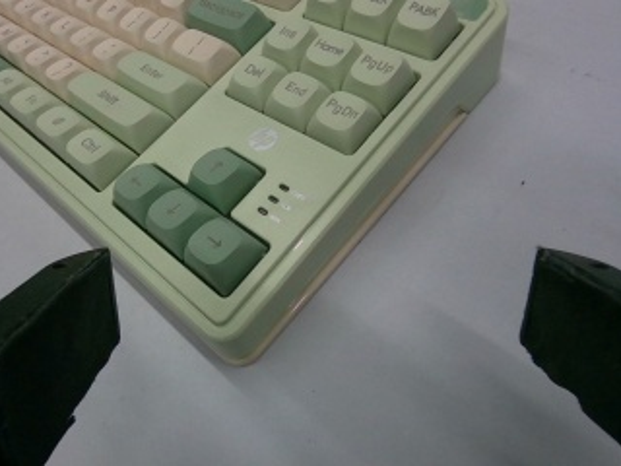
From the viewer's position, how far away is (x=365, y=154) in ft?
0.422

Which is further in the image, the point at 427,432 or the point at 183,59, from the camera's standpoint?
the point at 183,59

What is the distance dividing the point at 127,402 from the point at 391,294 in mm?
87

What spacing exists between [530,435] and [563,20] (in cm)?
17.0

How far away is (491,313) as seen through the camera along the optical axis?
0.411 ft

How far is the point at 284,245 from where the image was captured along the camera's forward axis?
0.390 feet

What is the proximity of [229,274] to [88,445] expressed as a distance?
0.067m

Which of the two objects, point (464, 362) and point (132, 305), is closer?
point (464, 362)

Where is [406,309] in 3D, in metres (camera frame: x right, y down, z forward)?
(0.028, 0.023, 0.129)

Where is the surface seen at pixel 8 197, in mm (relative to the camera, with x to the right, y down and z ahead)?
(-132, -16, 174)

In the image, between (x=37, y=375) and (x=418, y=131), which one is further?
(x=418, y=131)

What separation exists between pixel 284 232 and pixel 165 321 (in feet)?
0.170

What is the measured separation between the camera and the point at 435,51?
0.467ft

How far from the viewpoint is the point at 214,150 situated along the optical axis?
0.437 ft

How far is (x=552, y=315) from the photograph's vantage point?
0.082m

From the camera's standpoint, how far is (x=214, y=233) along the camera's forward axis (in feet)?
0.382

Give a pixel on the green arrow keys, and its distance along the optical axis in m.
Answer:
(189, 212), 0.121 m

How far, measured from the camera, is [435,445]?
109 millimetres
